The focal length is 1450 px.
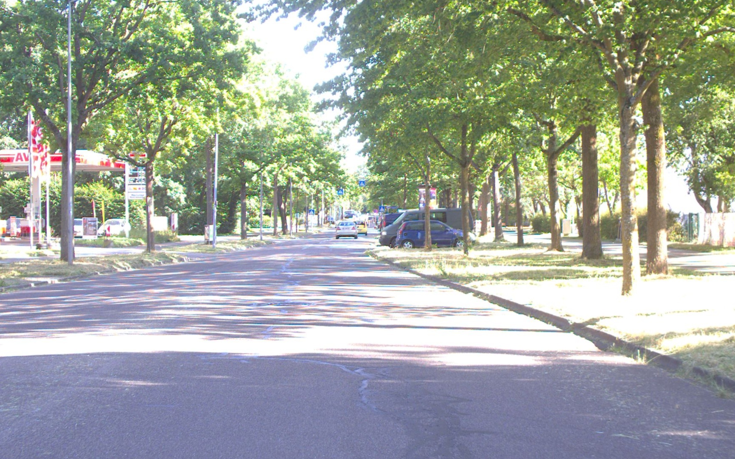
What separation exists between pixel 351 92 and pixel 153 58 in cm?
819

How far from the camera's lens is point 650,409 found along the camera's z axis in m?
12.0

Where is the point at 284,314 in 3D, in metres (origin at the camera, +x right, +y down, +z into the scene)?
(-1.29, 1.32, 22.55)

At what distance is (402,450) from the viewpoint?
376 inches

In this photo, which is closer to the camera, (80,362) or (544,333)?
(80,362)

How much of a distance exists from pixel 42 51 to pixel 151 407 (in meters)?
39.2

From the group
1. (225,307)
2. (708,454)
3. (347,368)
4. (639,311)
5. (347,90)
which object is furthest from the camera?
(347,90)

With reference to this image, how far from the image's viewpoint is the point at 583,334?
65.3ft

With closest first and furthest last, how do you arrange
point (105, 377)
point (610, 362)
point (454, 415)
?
point (454, 415)
point (105, 377)
point (610, 362)

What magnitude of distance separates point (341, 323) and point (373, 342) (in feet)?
9.80

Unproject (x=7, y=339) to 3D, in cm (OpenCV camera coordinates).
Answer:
(-454, 138, 1832)

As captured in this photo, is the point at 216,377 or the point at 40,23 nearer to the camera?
the point at 216,377

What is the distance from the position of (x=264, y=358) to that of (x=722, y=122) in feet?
149

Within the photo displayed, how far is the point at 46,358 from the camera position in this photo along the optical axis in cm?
1544

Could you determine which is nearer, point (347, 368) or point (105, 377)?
point (105, 377)

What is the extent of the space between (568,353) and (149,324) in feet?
20.1

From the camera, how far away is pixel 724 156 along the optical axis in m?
62.7

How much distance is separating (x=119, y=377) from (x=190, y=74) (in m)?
35.7

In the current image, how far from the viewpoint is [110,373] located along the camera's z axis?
45.3ft

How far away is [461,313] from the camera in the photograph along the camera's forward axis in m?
23.7

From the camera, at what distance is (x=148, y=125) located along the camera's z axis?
62515 mm

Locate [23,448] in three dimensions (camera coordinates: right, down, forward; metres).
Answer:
(-2.23, 1.41, 9.42)

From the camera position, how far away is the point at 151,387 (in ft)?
41.7
